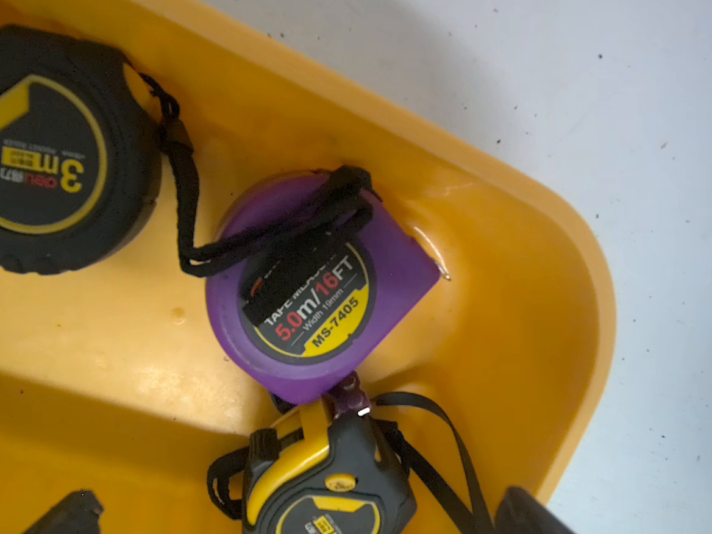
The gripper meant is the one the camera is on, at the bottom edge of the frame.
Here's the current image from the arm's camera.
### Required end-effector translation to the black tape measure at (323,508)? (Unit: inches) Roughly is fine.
0 inches right, then 2 inches down, then 1 inch forward

